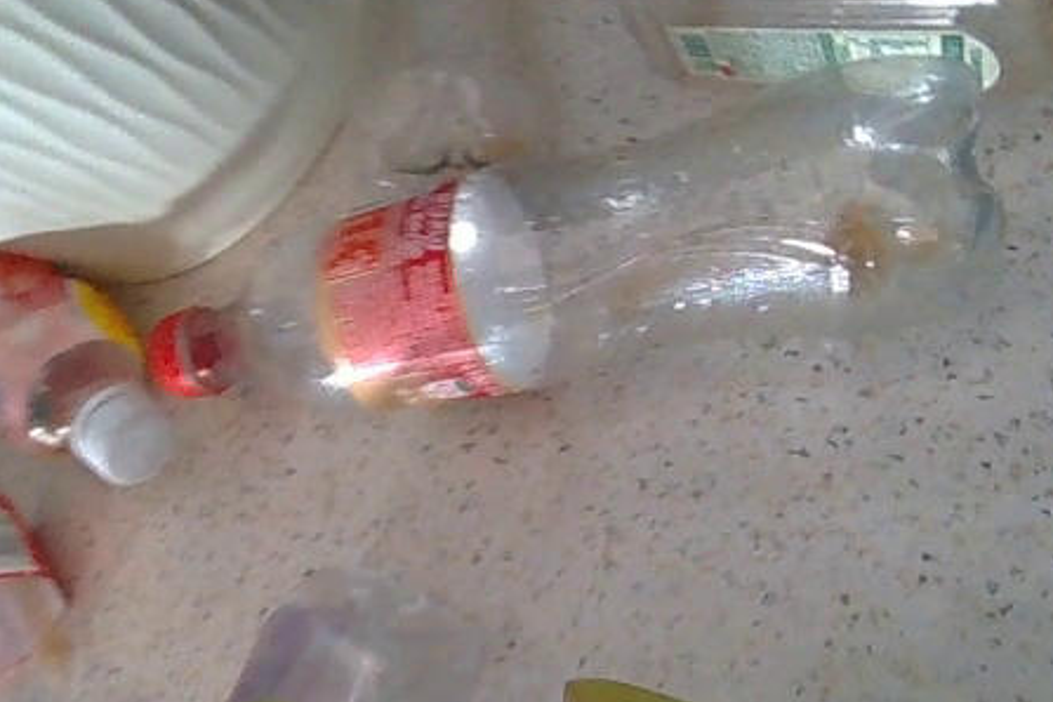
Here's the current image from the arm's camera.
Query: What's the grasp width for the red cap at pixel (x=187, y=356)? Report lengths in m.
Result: 0.026
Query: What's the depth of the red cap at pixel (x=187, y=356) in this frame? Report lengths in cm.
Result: 30.3
